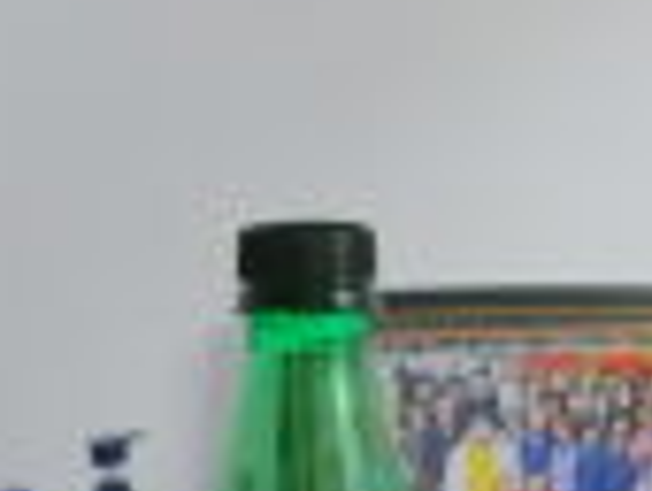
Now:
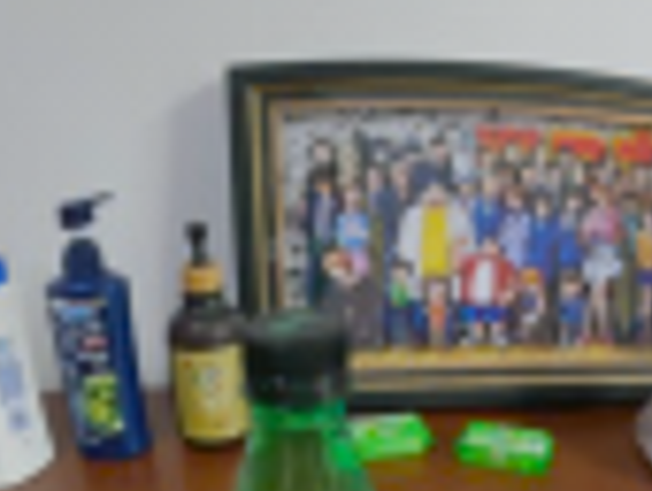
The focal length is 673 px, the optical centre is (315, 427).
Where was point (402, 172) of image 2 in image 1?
[447, 409]
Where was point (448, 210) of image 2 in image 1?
[494, 446]
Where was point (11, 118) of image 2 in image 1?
[42, 338]
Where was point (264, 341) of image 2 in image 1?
moved
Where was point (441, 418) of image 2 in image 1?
out of view
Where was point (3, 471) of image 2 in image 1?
out of view
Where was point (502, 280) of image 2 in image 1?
out of view
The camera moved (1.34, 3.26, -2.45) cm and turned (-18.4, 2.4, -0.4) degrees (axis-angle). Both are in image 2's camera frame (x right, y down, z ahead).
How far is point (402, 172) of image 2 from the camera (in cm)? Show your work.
Same point in image 1: (447, 409)
Lens distortion: too large to triangulate
Depth ≈ 62.2 cm
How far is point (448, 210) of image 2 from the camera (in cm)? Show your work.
Same point in image 1: (494, 446)
Lens distortion: too large to triangulate
Depth ≈ 63.2 cm
